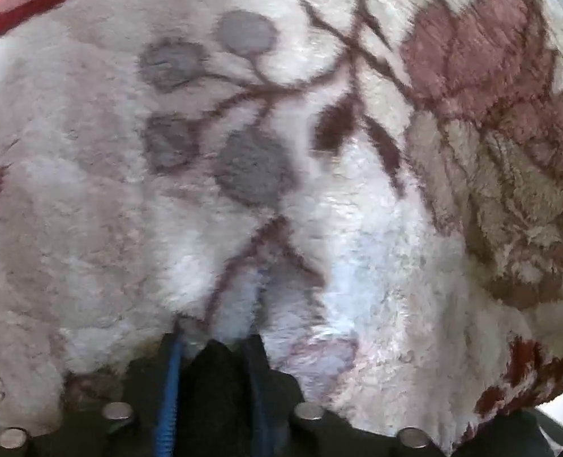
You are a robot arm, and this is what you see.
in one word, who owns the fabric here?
unknown

I want to know how far the point near (214, 404) is from the camera.
0.086 metres

what is distance of the blanket near (101, 211) to the camera
0.084 metres

How far apart are the surface at (234, 379) and the point near (214, 404) in real space, point to point?
0.010 metres

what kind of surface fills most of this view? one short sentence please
it's a soft, fuzzy fabric in pale tones with a plant pattern on it.

Find the distance between the blanket near (101, 211) and the surface at (185, 264).
0.027 metres

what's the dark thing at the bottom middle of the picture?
the gripper's black fingers

